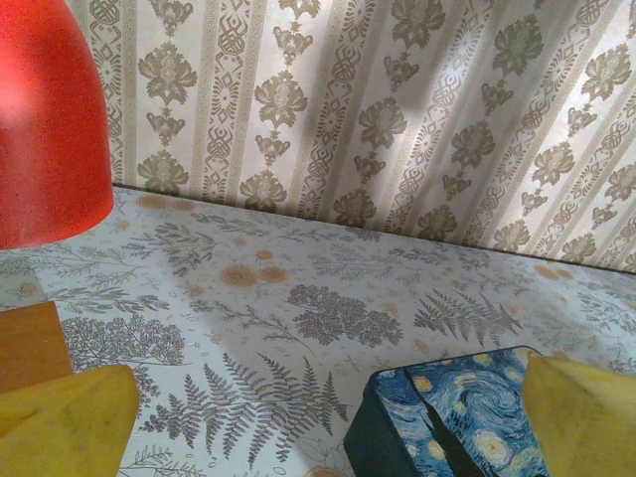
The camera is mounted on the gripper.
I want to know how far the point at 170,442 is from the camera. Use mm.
~268 mm
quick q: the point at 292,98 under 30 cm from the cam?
no
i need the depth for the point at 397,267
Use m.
~0.534 m
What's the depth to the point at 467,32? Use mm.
~482 mm
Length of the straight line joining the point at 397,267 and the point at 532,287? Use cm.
~22.0 cm
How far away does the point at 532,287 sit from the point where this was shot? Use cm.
~57.9 cm
